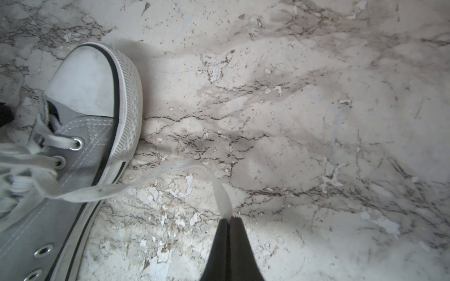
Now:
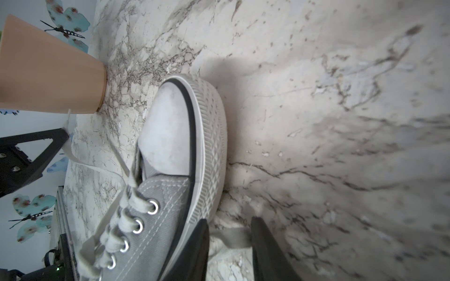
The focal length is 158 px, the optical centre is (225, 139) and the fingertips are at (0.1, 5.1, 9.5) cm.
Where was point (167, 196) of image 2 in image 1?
[93, 133]
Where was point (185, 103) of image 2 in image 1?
[109, 63]
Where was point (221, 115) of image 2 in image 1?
[138, 79]
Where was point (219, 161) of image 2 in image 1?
[137, 110]
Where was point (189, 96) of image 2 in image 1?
[112, 59]
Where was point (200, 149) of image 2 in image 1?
[122, 98]
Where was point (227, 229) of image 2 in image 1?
[144, 166]
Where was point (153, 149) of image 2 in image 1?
[75, 97]
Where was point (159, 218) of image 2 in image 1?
[83, 153]
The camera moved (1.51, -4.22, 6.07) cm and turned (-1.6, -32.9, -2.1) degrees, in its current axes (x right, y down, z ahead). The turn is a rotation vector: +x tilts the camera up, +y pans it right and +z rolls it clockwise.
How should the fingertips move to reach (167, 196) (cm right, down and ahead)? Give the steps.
In image 1: (93, 133)
Lens distortion: small
With the camera's turn undone = (93, 133) rotated by (1.6, 32.9, 2.1) degrees = (206, 128)
Disparity in y = 128 - 196 = -68 px
Pixels from centre = 128 - 139 = -11 px
Depth = (focal length × move down - pixels from centre × move ahead) / disparity = (158 × (-4.22) - (-11) × 6.07) / (-68) = (-666.76 - (-66.77)) / (-68) = -599.99 / (-68) = 8.8 cm
Right of the camera ≈ -3.3 cm
Down from the camera ≈ 3.0 cm
Offset = (right, down, depth) - fingertips = (-3.3, 3.0, 8.8) - (0.1, 5.1, 9.5) = (-3.4, -2.1, -0.7) cm
Between the fingers? no
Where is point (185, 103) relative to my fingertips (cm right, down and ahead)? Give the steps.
In image 1: (109, 63)
Lens distortion: small
With the camera's turn undone = (109, 63) rotated by (1.6, 32.9, 2.1) degrees = (217, 71)
Disparity in x = 217 - 185 = 32 px
Pixels from centre = 217 - 225 = -8 px
Depth = (focal length × move right - pixels from centre × move ahead) / disparity = (158 × 1.51 - (-8) × 6.07) / 32 = (238.58 - (-48.56)) / 32 = 287.14 / 32 = 9.0 cm
Right of the camera ≈ -2.3 cm
Down from the camera ≈ -1.9 cm
Offset = (right, down, depth) - fingertips = (-2.3, -1.9, 9.0) - (0.1, 5.1, 9.5) = (-2.4, -7.0, -0.5) cm
Between the fingers? no
